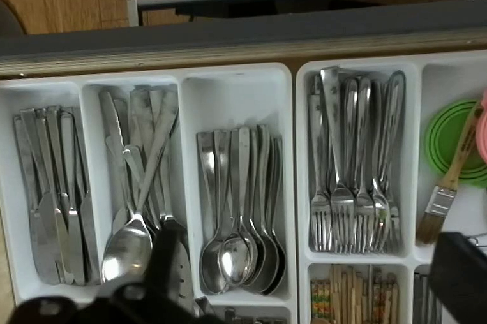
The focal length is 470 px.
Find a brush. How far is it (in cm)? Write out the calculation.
Pixel: (444, 193)
Edges: (423, 243), (481, 105)
Apparent size = √((481 − 423)² + (243 − 105)²) = 150 px
Actual size ≈ 16.2 cm
Depth = focal length × actual size / apparent size = 470 × 16.2 / 150 = 50.8 cm
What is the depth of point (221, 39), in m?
0.438
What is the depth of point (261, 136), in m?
0.556
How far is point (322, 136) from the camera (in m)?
0.528
